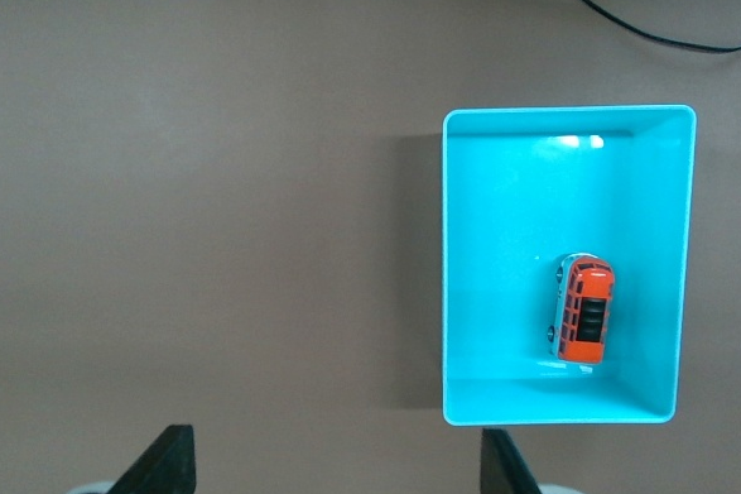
To reach the bus @ [586, 311], the hand has to go right.
The camera sees the bus @ [586, 311] at a depth of 0.537 m.
